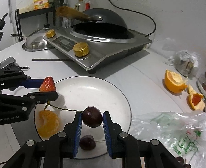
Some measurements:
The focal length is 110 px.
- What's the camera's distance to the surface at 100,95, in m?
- 0.244 meters
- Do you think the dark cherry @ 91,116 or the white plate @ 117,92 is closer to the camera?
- the dark cherry
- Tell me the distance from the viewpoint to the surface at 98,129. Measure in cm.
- 18.3 centimeters
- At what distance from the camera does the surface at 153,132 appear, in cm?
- 18.1 centimeters
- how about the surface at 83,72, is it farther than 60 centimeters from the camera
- no
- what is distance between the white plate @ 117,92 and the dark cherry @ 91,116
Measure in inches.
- 5.0 inches
